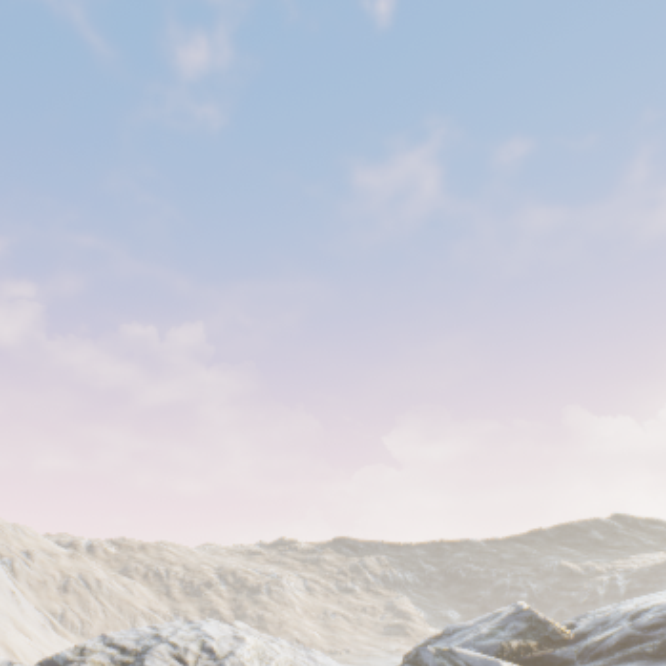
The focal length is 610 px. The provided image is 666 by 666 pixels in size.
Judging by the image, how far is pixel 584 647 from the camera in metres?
32.7

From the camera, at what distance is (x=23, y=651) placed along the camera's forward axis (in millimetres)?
57513

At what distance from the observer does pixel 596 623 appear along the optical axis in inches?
1397

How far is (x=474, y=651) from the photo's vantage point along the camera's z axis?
32.3 m

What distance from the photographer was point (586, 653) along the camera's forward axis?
105ft

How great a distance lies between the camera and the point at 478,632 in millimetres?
33800

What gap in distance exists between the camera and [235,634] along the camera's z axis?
117 feet
